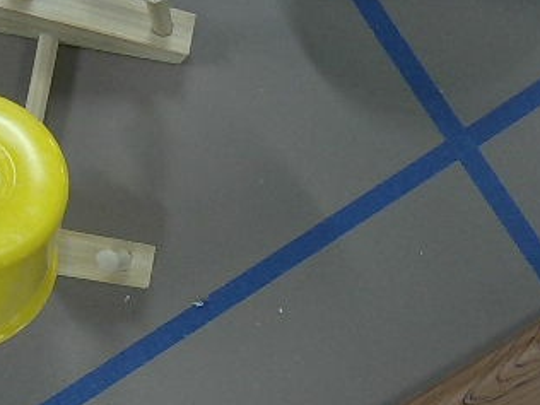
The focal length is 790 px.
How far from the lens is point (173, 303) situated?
346mm

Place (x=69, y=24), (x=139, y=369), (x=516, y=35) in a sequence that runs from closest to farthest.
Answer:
(x=69, y=24), (x=139, y=369), (x=516, y=35)

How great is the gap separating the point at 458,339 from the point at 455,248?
40 mm

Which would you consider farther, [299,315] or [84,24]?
[299,315]

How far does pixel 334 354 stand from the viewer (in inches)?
13.74

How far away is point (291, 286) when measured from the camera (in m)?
0.35

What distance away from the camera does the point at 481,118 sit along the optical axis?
36.4 centimetres

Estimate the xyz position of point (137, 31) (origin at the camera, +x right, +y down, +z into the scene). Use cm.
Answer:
(-5.6, -7.2, 33.1)

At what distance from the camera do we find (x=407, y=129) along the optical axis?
36.1 cm

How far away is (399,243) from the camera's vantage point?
1.169 feet

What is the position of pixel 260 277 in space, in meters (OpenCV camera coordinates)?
(-0.004, 0.033, 0.350)

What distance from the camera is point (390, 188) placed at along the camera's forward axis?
0.36 m

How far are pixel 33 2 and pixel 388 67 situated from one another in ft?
0.52

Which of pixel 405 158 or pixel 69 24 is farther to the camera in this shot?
pixel 405 158

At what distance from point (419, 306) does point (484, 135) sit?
82 millimetres

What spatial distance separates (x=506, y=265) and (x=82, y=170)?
0.631 feet

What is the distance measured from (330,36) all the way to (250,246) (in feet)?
0.33

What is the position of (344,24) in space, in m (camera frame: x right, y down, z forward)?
(0.033, -0.080, 0.363)

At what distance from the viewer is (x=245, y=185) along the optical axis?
0.35 metres

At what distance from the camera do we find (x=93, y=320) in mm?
343

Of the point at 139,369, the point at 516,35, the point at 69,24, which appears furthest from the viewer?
the point at 516,35

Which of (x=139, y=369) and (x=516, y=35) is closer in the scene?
(x=139, y=369)

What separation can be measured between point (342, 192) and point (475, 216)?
6.0 centimetres
